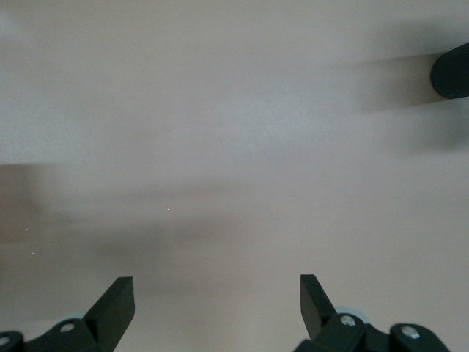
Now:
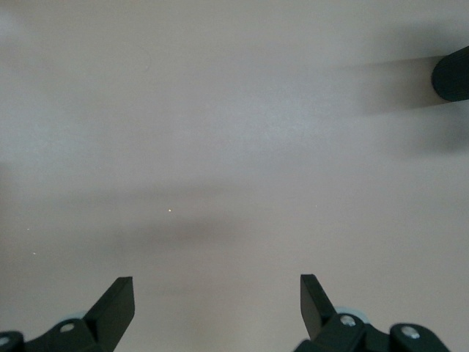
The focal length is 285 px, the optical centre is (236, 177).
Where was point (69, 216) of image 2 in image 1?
[68, 216]
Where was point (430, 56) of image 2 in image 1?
[429, 53]
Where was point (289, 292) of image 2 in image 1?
[288, 290]
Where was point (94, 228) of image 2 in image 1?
[93, 227]
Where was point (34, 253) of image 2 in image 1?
[33, 253]
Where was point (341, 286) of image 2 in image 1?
[341, 284]
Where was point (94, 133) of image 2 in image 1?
[93, 132]
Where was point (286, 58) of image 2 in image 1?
[284, 56]
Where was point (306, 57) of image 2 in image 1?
[304, 55]
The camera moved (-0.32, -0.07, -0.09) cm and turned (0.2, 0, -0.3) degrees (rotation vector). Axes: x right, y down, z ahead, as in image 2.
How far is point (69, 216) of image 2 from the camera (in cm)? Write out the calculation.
Same point in image 1: (68, 216)
Lens distortion: small
With the camera's turn undone = (68, 216) rotated by (-0.2, 0, 0.3) degrees = (68, 216)
Disparity in x = 68 - 69 = -1 px, too small to triangulate
Depth by eye ~ 60.9 cm
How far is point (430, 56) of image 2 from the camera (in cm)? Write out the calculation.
Same point in image 1: (429, 53)
Lens distortion: small
With the camera's turn undone = (429, 53) rotated by (-0.2, 0, 0.3) degrees = (429, 55)
Disparity in x = 429 - 430 = -1 px, too small to triangulate
Depth by eye ~ 57.1 cm
